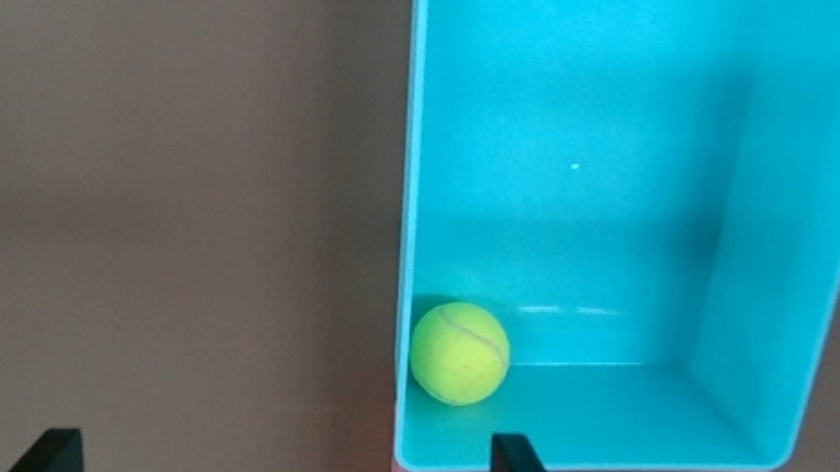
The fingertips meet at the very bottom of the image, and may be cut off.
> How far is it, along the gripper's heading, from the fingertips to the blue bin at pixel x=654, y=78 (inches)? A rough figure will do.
11
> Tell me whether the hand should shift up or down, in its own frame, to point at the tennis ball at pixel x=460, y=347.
down
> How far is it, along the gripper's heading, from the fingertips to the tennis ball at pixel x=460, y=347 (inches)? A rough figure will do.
11
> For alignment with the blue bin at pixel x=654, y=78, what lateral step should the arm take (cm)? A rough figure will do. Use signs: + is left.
-21
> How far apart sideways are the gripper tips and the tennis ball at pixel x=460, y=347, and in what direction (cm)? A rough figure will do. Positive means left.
-9
